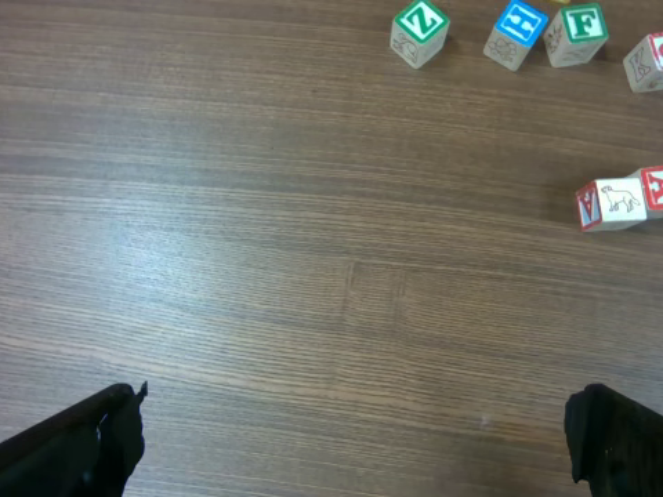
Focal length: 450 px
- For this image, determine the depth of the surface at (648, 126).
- approximately 317 millimeters
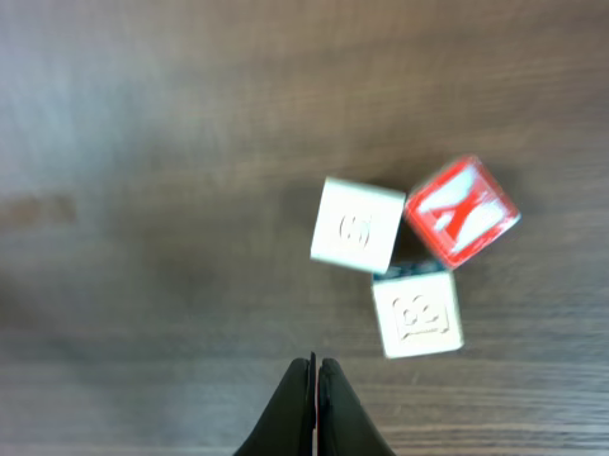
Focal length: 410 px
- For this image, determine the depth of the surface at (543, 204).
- approximately 172 millimeters
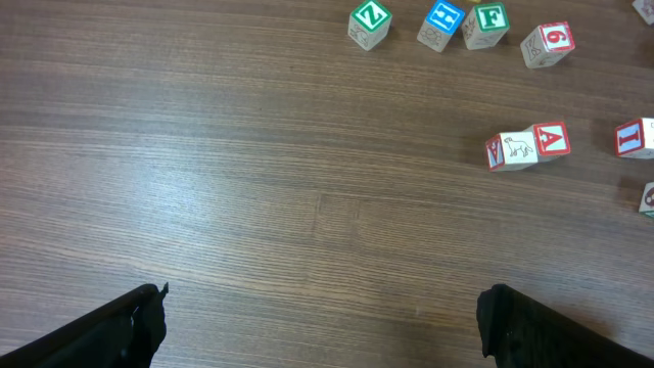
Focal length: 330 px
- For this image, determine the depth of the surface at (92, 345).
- approximately 68 millimeters
